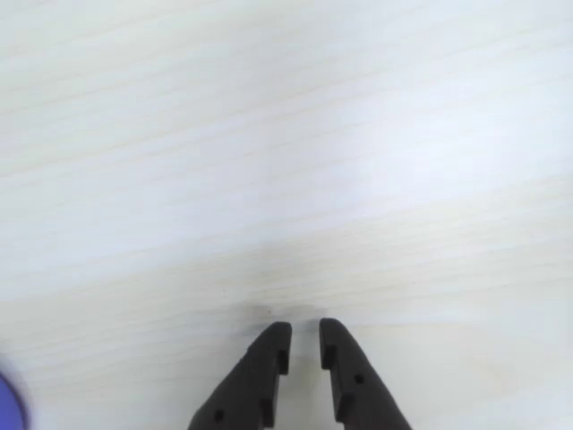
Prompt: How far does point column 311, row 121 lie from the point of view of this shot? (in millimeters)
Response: 128 millimeters, roughly.

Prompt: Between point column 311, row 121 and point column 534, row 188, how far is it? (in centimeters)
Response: About 9.0 centimeters.

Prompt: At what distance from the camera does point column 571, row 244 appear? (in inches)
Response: Estimated at 4.6 inches.

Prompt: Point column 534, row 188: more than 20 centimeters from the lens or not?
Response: No

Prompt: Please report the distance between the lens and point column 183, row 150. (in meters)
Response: The depth is 0.133 meters.

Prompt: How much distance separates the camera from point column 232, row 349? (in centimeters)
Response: 13.2 centimeters or so.

